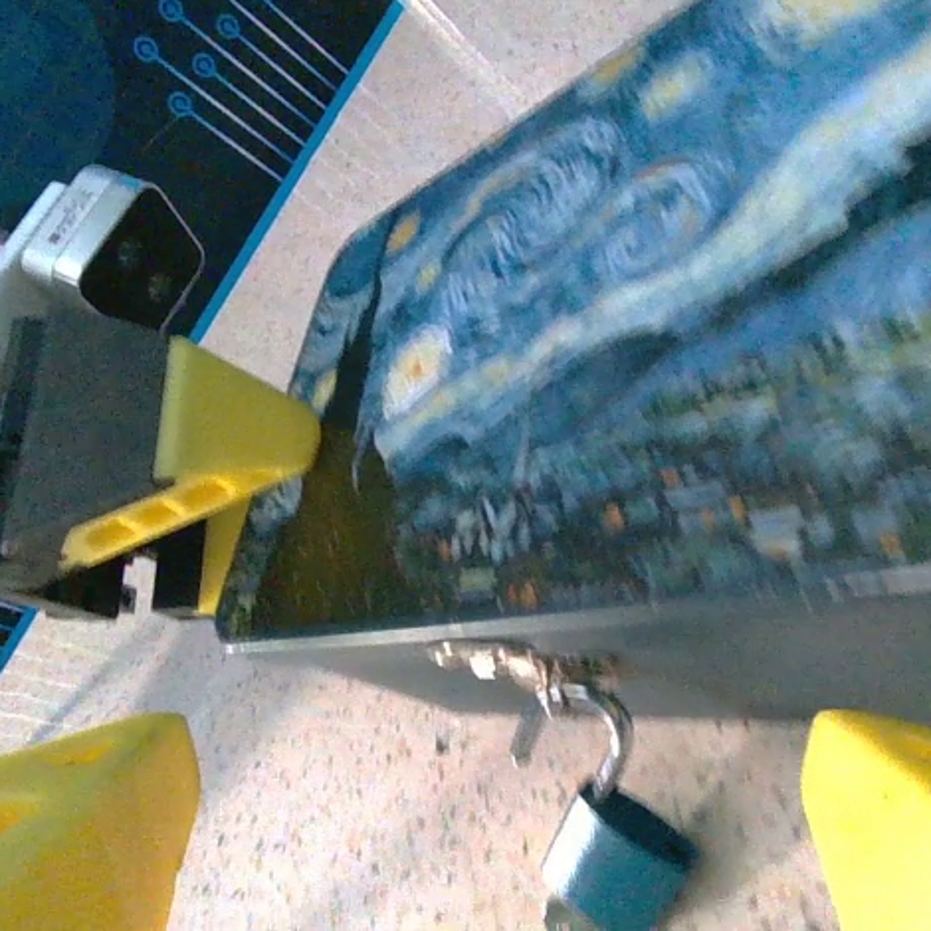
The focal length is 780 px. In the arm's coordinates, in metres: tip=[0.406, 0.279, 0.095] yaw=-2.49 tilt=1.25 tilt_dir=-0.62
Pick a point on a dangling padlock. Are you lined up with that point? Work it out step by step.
Dangling padlock: at (613, 862)
Where the gripper would land if it went straight down: (807, 862)
Error right in the image: about -0.029 m
Error up in the image: about 0.002 m
Image right, in the arm's axes = (cos(yaw), sin(yaw)) = (cos(-2.49), sin(-2.49)) = (-0.795, -0.606)
Image up, in the arm's axes = (-sin(yaw), cos(yaw)) = (0.606, -0.795)
Move = error right * image right + error up * image up = -0.029 * (-0.795, -0.606) + 0.002 * (0.606, -0.795) = (0.024, 0.016) m
New position = tip + move = (0.406, 0.279) + (0.024, 0.016) = (0.430, 0.295) m
Length of the move = sqrt(0.024^2 + 0.016^2) = 0.029 m
Lined up (within 0.02 m)? 0.029 >= 0.02, so no
